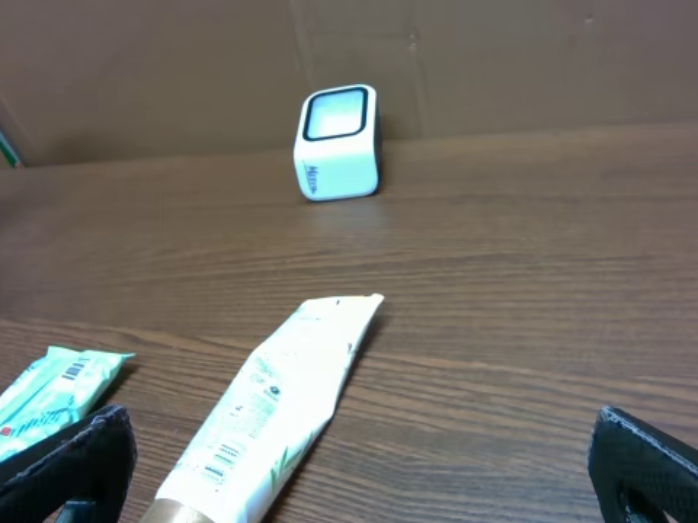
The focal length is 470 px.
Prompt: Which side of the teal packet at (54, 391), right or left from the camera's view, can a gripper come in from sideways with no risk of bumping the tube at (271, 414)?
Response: left

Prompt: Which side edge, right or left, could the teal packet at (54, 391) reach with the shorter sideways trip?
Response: left

